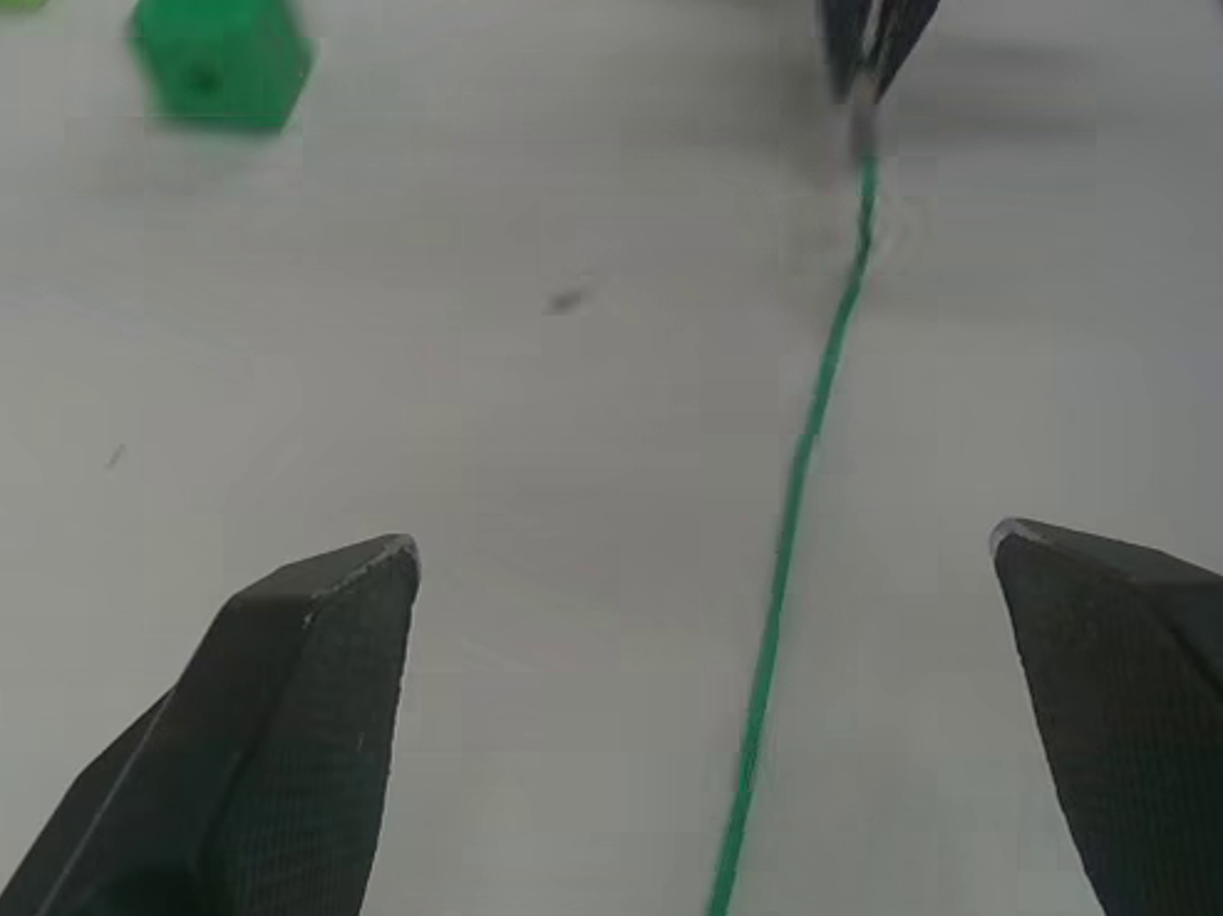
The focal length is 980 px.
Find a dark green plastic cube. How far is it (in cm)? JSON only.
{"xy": [214, 26], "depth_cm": 21.8}
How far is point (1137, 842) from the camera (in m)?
0.07
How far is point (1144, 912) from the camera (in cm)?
7.4
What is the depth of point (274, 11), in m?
0.23
